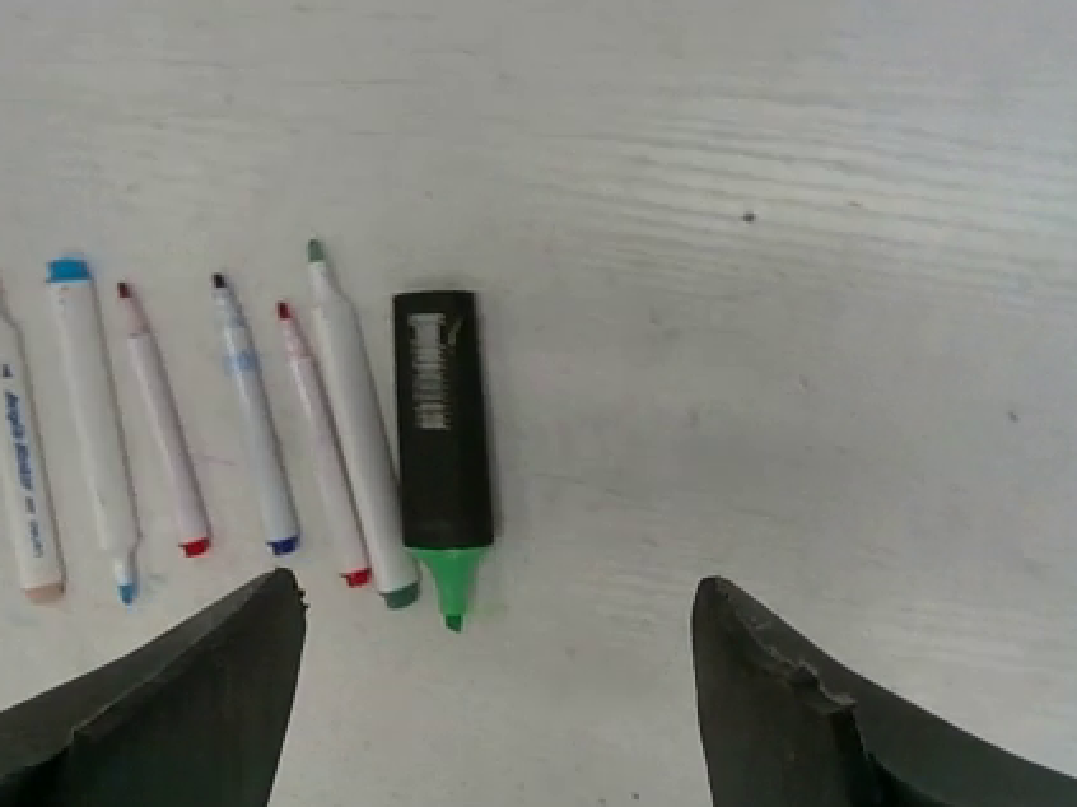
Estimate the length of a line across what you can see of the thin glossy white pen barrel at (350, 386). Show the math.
Physical span ≈ 11.1 cm
Endpoints: (314, 243), (405, 606)
Span in pixels = √((405 - 314)² + (606 - 243)²) = 374 px
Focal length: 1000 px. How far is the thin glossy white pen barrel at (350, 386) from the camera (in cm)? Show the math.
Distance = focal length × physical span / span in pixels = 1000 × 11.1 / 374 = 29.7 cm
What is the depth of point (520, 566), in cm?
30.0
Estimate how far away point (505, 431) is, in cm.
29.2
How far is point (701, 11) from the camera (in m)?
0.255
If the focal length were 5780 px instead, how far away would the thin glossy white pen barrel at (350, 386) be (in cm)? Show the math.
Distance = focal length × physical span / span in pixels = 5780 × 11.1 / 374 = 171.5 cm
